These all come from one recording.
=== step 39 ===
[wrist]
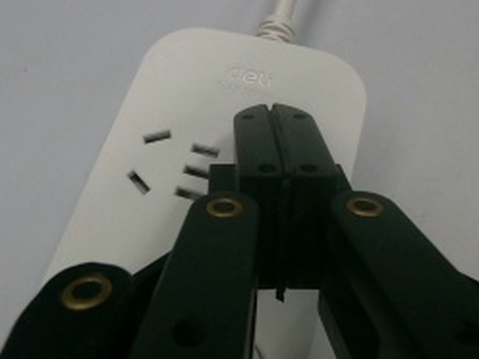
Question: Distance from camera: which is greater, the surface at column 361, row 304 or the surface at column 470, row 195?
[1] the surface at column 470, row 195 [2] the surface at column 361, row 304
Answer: 1

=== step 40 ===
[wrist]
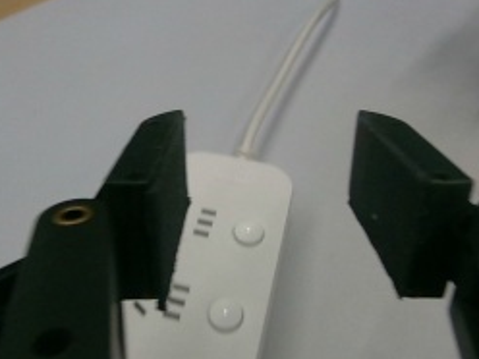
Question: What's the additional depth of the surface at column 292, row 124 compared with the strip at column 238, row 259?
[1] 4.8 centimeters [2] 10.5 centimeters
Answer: 2

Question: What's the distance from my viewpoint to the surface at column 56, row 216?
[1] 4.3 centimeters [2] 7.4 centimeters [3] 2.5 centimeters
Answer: 2

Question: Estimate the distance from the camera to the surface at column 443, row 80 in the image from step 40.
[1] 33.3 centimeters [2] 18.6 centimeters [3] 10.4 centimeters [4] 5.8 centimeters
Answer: 1

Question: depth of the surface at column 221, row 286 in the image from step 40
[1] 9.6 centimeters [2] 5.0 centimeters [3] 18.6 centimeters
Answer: 3

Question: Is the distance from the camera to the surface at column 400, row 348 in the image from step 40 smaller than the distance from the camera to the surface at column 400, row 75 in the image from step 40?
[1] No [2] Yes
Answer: 2

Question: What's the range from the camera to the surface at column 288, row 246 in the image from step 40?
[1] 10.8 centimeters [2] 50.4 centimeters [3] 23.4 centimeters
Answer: 3

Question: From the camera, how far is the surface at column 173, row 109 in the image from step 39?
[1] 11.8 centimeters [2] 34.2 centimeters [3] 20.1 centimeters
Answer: 1

